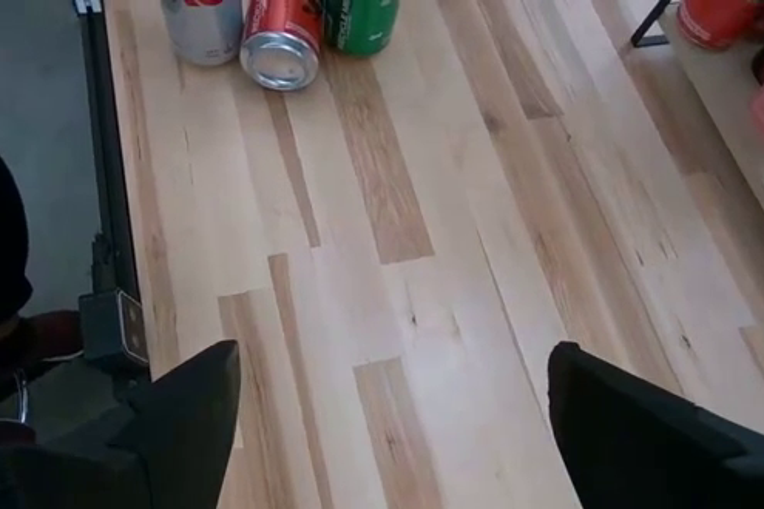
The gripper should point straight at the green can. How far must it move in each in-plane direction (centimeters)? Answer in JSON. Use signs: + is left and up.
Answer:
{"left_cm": 1.1, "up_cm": 11.1}
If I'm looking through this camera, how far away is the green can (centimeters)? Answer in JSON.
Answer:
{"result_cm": 43.4}
